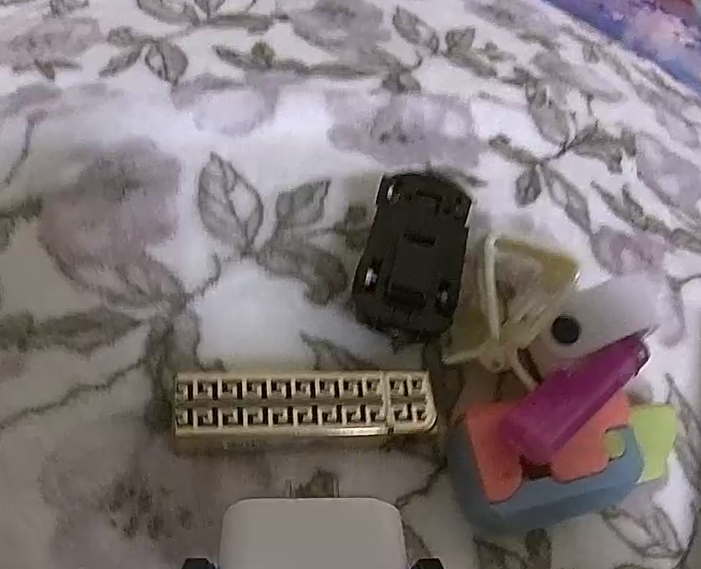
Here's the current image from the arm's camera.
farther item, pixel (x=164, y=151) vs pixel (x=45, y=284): Pixel (x=164, y=151).
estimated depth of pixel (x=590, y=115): 31.1 cm.
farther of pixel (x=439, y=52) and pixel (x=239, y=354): Pixel (x=439, y=52).
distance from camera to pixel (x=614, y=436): 17.5 cm.
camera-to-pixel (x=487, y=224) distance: 23.9 cm.
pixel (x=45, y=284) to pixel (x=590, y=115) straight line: 30.0 cm.
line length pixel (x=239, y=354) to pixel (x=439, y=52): 22.5 cm.
